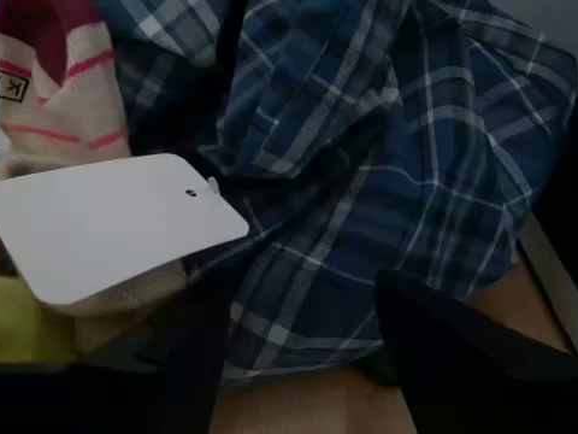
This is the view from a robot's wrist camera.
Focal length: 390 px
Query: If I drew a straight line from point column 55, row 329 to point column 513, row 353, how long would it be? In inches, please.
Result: Around 3.5 in, point to point.
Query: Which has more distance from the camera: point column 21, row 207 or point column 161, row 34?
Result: Point column 161, row 34 is more distant.
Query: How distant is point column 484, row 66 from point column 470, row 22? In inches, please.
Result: Somewhere around 1.1 in.
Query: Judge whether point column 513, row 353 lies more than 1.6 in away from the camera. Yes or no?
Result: yes
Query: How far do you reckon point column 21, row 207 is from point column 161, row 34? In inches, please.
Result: They're about 2.7 in apart.
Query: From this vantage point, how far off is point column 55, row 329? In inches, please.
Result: I'd say 3.3 in.
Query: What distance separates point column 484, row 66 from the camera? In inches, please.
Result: Point column 484, row 66 sits about 7.0 in away.
